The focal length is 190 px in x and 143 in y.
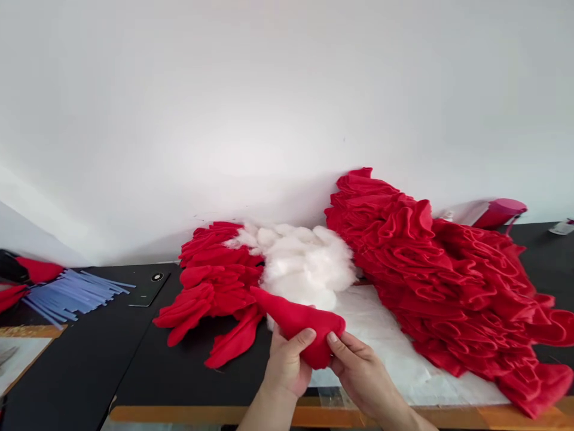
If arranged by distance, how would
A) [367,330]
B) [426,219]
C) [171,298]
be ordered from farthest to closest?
1. [171,298]
2. [367,330]
3. [426,219]

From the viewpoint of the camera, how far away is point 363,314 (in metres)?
0.53

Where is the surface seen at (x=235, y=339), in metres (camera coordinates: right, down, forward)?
(-0.123, 0.395, 0.435)

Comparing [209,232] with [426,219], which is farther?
[209,232]

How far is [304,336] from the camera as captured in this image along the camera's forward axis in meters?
0.27

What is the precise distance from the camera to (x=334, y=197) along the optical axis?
641mm

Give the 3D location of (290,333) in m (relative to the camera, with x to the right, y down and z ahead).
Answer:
(0.004, 0.233, 0.283)

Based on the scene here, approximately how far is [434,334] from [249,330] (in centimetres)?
40.7

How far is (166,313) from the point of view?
0.45 metres

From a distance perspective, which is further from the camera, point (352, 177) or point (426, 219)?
point (352, 177)

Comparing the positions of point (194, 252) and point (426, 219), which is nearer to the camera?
point (426, 219)

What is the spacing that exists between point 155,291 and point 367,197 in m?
0.77

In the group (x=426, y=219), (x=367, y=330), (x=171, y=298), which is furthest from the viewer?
(x=171, y=298)

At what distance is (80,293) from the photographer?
55.3 centimetres

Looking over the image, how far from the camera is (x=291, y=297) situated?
461mm

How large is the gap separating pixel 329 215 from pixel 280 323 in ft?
1.54

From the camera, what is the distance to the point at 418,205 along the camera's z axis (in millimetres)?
434

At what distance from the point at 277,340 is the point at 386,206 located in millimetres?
407

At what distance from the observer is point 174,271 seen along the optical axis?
2.207 ft

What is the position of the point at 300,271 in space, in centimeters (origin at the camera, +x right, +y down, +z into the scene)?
(3.0, 17.8, 45.7)

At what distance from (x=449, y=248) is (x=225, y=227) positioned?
1.990 ft

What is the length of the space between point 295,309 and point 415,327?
1.147 ft

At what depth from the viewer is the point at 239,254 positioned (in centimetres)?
60.1
